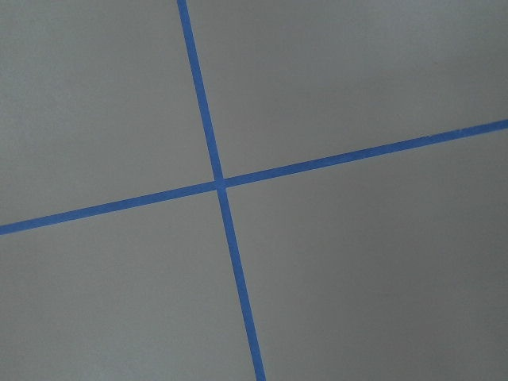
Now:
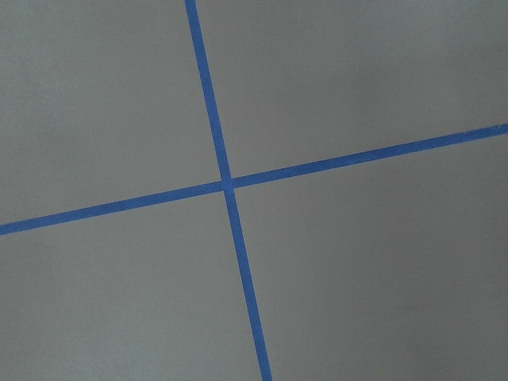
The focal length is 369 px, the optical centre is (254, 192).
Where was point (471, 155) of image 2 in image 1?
[436, 156]
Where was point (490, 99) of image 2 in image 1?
[451, 107]
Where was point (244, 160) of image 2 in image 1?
[235, 162]
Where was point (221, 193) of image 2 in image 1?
[215, 192]
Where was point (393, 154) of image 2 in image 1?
[367, 156]
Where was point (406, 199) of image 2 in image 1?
[380, 196]
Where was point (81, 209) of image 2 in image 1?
[86, 208]
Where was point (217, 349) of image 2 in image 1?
[211, 338]
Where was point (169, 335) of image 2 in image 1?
[166, 325]
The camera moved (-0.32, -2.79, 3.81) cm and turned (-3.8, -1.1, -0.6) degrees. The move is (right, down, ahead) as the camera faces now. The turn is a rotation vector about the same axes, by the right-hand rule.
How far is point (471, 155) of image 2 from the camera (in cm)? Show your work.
Same point in image 1: (436, 156)
Lens distortion: small
With the camera's turn undone = (436, 156) rotated by (3.8, 1.1, 0.6) degrees = (447, 133)
Disparity in x = 447 - 471 = -24 px
Pixels from centre = 447 - 254 = 193 px
Depth = (focal length * move right - pixels from centre * move ahead) / disparity = (369 * (-0.32) - 193 * 3.81) / (-24) = (-118.08 - 735.33) / (-24) = -853.41 / (-24) = 35.6 cm
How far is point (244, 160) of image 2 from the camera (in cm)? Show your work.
Same point in image 1: (235, 162)
Lens distortion: small
With the camera's turn undone = (235, 162) rotated by (3.8, 1.1, 0.6) degrees = (242, 137)
Disparity in y = 137 - 160 = -23 px
Pixels from centre = 137 - 192 = -55 px
Depth = (focal length * move down - pixels from centre * move ahead) / disparity = (369 * (-2.79) - (-55) * 3.81) / (-23) = (-1029.51 - (-209.55)) / (-23) = -819.96 / (-23) = 35.7 cm
